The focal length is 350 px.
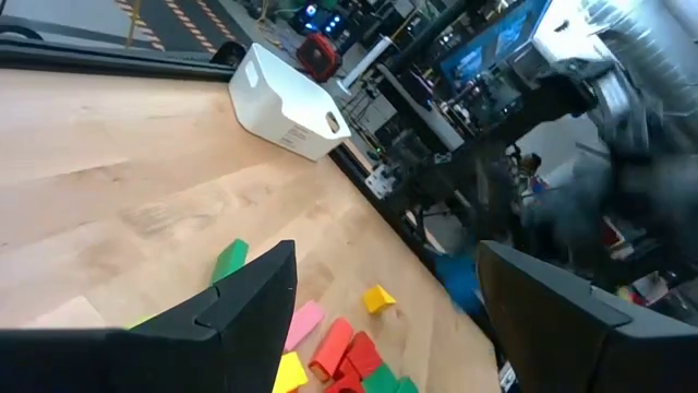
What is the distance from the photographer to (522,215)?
334 mm

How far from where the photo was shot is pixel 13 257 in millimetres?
222

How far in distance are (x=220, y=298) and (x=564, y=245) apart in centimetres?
32.3

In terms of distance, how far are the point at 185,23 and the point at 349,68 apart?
3024mm

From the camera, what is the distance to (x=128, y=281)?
0.27 m

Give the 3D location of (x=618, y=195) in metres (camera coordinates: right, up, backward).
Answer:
(0.239, 0.004, -0.313)

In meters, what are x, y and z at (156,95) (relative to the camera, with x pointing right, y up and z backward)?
(-0.239, 0.128, -0.429)

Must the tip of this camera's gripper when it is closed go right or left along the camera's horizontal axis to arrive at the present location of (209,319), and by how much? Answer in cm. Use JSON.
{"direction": "left", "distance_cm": 3.5}

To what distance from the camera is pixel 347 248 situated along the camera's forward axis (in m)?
0.55

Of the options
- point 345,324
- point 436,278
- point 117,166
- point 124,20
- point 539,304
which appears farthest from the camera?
point 124,20

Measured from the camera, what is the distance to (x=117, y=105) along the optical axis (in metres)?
0.37

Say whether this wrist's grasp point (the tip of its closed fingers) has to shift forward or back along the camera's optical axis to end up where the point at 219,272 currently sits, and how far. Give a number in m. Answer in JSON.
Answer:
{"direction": "forward", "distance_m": 0.207}

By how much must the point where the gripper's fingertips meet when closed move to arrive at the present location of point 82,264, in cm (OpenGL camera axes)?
(-20.2, -2.7, -14.0)

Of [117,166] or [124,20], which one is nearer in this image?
[117,166]

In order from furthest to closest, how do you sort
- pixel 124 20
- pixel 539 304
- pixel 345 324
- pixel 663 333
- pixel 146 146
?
pixel 124 20 > pixel 345 324 > pixel 146 146 > pixel 539 304 > pixel 663 333

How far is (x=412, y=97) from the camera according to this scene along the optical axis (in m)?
1.24

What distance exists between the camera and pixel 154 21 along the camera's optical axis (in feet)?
7.75

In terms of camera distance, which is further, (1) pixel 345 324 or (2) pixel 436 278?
(2) pixel 436 278

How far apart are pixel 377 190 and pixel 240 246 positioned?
0.45 m

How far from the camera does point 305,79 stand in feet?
2.16

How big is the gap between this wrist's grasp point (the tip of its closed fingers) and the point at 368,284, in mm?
427

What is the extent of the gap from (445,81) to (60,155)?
125.6 centimetres

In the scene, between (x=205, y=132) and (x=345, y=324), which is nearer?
(x=345, y=324)

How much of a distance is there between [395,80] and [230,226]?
97.9cm

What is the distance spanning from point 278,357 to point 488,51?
147.1 cm

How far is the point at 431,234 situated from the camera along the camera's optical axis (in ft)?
2.66

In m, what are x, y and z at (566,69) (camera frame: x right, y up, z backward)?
(0.330, 0.200, -0.537)
